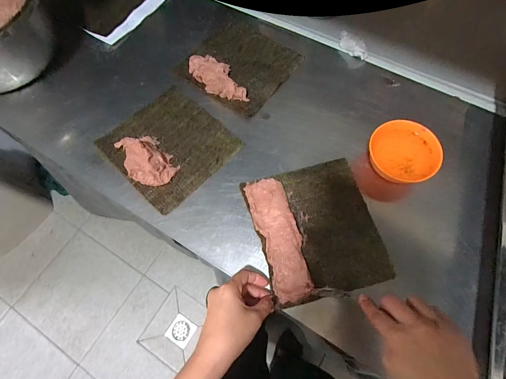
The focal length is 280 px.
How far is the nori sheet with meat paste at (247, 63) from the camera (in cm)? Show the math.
Endpoints: (203, 40), (277, 89)
True span: about 17.5 cm
Apparent span = sqrt((277 - 203)^2 + (89 - 40)^2) = 89 px
Distance = focal length * true span / apparent span = 280 * 17.5 / 89 = 55.1 cm
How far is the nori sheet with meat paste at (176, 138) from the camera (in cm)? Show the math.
Endpoints: (129, 181), (206, 110)
True span: about 18.3 cm
Apparent span = sqrt((206 - 129)^2 + (181 - 110)^2) = 105 px
Distance = focal length * true span / apparent span = 280 * 18.3 / 105 = 48.8 cm
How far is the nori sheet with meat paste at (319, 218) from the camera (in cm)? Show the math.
Endpoints: (295, 170), (339, 295)
True span: about 20.5 cm
Apparent span = sqrt((339 - 295)^2 + (295 - 170)^2) = 133 px
Distance = focal length * true span / apparent span = 280 * 20.5 / 133 = 43.2 cm
